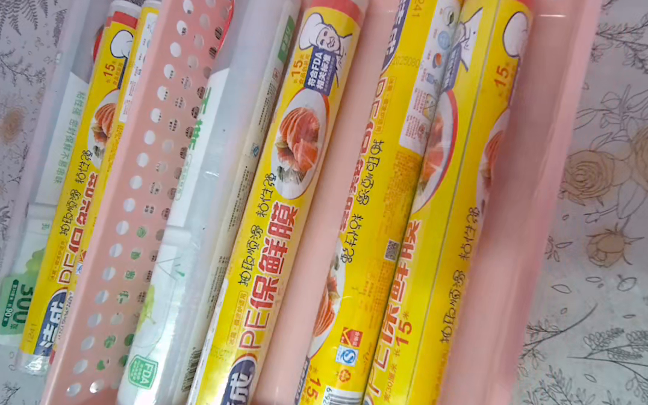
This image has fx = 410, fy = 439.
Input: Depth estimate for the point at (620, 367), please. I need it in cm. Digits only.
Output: 19.9
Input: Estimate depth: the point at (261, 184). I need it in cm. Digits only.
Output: 27.1
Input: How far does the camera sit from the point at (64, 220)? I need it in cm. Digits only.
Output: 36.1
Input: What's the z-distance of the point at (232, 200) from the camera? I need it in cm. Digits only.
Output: 29.2
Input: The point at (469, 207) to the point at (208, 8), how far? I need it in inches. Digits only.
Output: 9.1
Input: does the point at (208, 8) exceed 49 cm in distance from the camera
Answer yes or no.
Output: no
